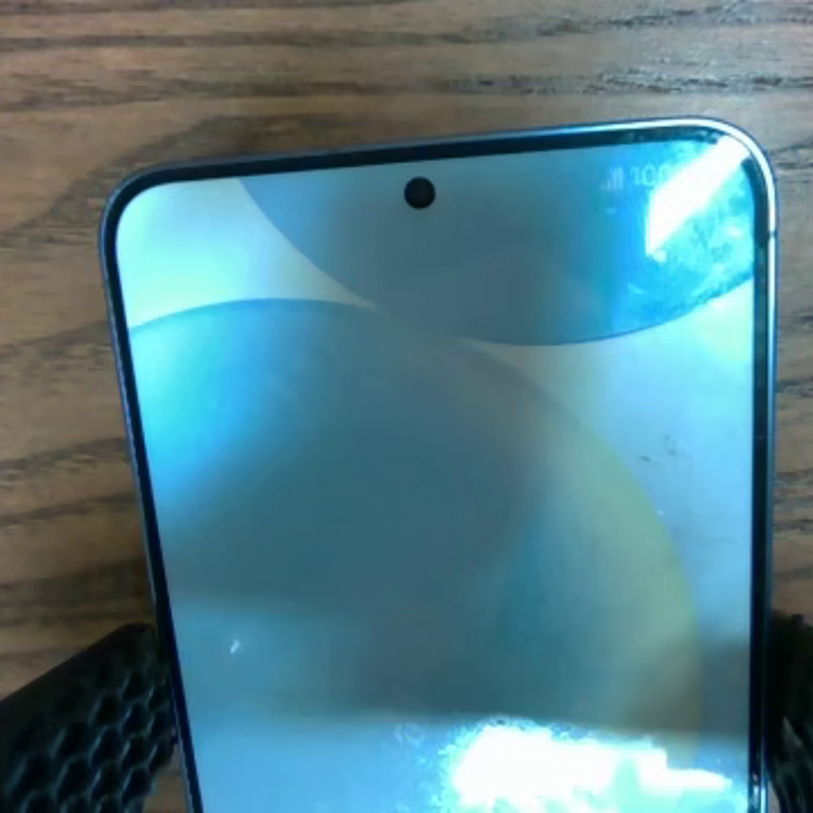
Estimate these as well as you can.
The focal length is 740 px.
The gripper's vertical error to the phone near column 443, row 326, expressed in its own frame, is 1.8 in up.
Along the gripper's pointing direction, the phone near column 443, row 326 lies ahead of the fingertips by 0.2 in.
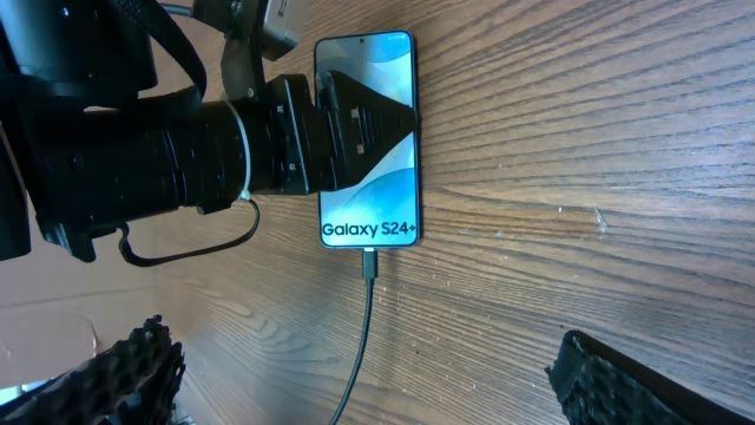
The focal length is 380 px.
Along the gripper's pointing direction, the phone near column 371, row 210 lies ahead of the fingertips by 7.4 in.
